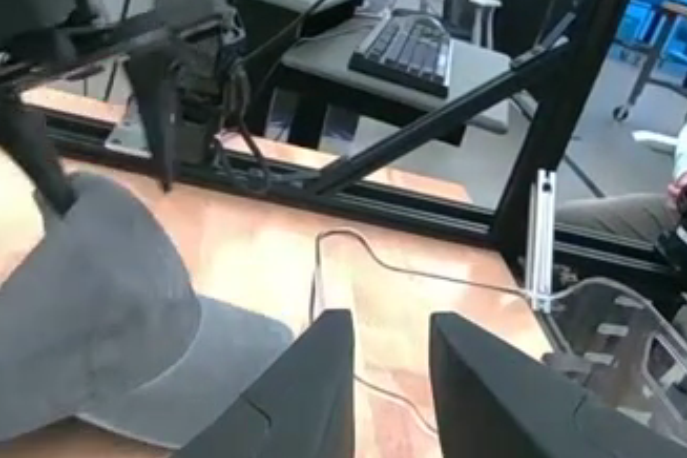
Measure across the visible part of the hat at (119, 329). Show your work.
Physical size ~ 13.0 cm
Endpoints: (32, 429), (182, 258)
Size in the image = sqrt((182 - 32)**2 + (429 - 258)**2) = 227 px
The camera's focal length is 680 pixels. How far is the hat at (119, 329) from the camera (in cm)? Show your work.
Depth = focal length * physical size / size in the image = 680 * 13.0 / 227 = 38.9 cm
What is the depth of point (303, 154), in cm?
84.7
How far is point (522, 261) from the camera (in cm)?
74.6
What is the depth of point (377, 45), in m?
1.138
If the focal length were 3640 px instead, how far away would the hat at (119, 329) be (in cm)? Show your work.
Depth = focal length * physical size / size in the image = 3640 * 13.0 / 227 = 208.5 cm
